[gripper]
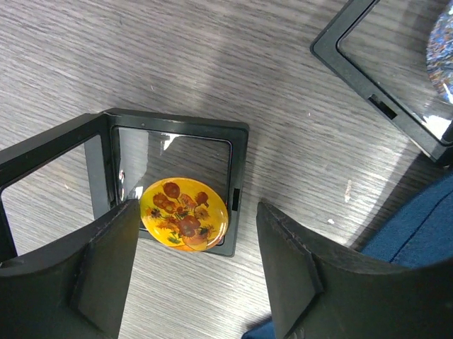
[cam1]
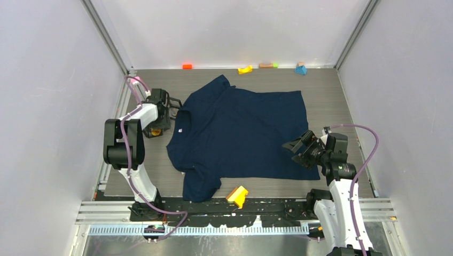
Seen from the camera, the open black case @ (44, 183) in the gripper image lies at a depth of 172 mm.
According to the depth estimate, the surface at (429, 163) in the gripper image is 130 mm from the camera.
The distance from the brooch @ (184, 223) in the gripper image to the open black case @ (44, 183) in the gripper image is 93 mm.
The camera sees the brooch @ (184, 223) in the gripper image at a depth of 145 mm.
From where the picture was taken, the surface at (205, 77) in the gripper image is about 130 mm away.
